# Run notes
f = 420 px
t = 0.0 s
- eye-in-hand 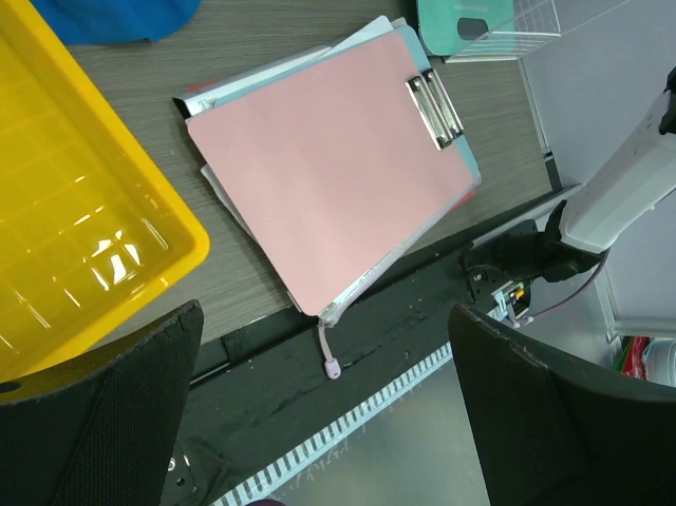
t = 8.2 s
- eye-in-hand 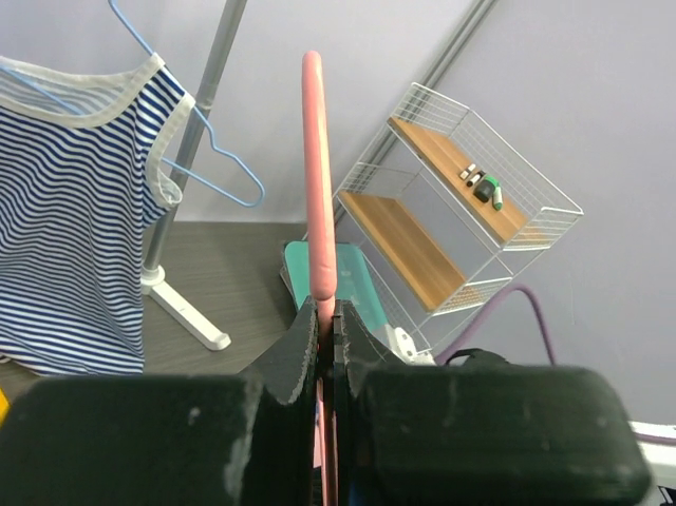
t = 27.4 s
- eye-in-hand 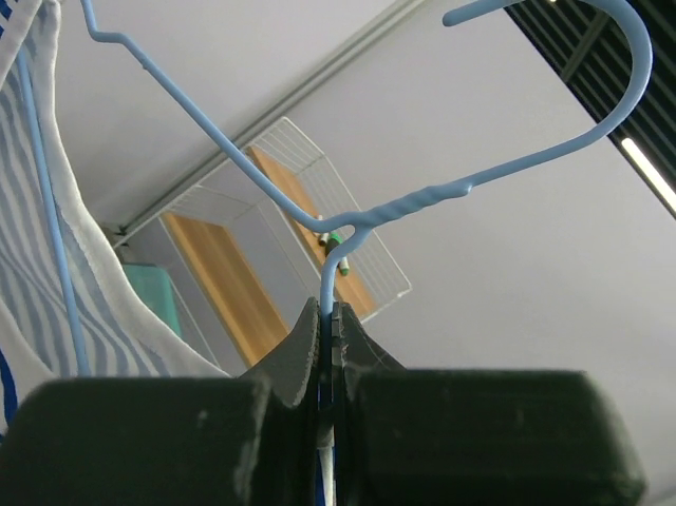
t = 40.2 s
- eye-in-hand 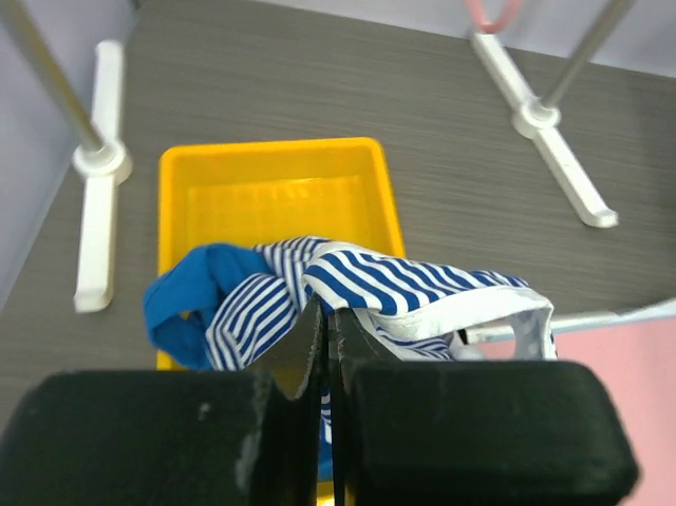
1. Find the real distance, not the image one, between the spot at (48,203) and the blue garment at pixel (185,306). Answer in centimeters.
The real-world distance between the spot at (48,203) and the blue garment at pixel (185,306) is approximately 28.8 cm.
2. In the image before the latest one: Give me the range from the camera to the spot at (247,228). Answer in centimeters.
From where the picture was taken, the spot at (247,228) is about 84.2 cm away.
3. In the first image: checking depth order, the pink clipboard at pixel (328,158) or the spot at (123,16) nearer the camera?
Of the pink clipboard at pixel (328,158) and the spot at (123,16), nearest the camera position is the spot at (123,16).
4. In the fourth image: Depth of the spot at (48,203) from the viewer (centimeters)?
The estimated depth of the spot at (48,203) from the camera is 49.1 cm.
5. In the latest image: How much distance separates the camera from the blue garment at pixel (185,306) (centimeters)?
The distance from the camera to the blue garment at pixel (185,306) is 34.0 cm.
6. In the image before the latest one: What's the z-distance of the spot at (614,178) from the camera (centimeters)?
Along the camera's viewing axis, the spot at (614,178) is 72.5 cm out.
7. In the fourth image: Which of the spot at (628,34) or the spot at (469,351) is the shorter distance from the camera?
Of the spot at (628,34) and the spot at (469,351), the lower depth value goes to the spot at (469,351).
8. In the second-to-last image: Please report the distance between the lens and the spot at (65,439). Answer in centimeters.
Looking through the camera, the spot at (65,439) is about 3.1 cm away.
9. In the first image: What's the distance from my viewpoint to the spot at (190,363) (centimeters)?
From the lens, the spot at (190,363) is about 13.2 cm away.
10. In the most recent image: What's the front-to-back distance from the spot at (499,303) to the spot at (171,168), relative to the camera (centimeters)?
Along the optical axis, the spot at (171,168) is offset behind the spot at (499,303) by 29.2 cm.
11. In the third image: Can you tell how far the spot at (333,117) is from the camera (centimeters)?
The distance from the camera to the spot at (333,117) is 87.1 cm.
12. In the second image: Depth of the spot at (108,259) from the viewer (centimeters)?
The camera is separated from the spot at (108,259) by 49.1 cm.
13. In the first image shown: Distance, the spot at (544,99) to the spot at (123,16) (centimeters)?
Measured in 3D, the distance from the spot at (544,99) to the spot at (123,16) is 76.2 cm.
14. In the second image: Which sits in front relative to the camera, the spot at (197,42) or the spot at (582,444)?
For the spot at (197,42) versus the spot at (582,444), closer to the camera is the spot at (582,444).
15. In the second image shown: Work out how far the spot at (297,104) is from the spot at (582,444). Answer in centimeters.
The 3D distance between the spot at (297,104) and the spot at (582,444) comes to 86.8 cm.
